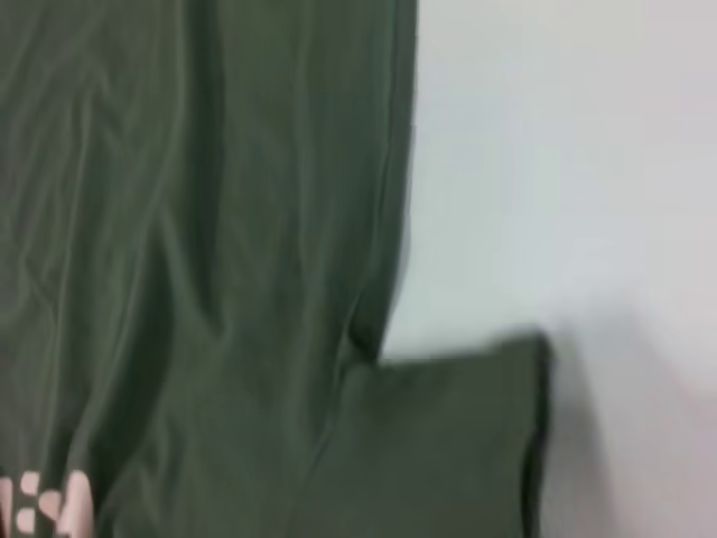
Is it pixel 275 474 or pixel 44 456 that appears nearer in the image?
pixel 275 474

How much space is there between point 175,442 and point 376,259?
0.446 feet

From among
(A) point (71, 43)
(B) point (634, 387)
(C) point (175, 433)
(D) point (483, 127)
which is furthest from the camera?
(A) point (71, 43)

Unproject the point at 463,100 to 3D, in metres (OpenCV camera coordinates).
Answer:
(0.042, -0.073, 0.291)

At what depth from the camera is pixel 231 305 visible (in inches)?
13.05

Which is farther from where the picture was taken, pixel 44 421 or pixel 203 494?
pixel 44 421

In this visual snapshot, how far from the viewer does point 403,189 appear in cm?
29.5

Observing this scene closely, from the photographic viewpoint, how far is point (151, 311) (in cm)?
36.0

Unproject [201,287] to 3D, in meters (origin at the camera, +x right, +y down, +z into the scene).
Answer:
(-0.083, 0.008, 0.345)

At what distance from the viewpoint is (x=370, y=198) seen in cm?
30.4

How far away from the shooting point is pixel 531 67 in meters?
0.277

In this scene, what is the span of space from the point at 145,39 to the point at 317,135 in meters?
0.166

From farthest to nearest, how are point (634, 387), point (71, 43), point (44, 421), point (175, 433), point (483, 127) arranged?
point (71, 43), point (44, 421), point (175, 433), point (483, 127), point (634, 387)

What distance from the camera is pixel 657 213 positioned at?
9.37 inches

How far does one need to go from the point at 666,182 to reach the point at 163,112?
27.5 centimetres

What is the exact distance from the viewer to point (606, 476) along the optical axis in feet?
0.749

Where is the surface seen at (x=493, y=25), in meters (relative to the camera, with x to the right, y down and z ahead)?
(0.055, -0.105, 0.291)

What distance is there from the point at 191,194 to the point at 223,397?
0.111m

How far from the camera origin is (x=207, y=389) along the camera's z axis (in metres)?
0.327

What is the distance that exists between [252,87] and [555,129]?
163 millimetres

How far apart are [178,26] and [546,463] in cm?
31.5

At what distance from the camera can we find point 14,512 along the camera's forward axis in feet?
1.295
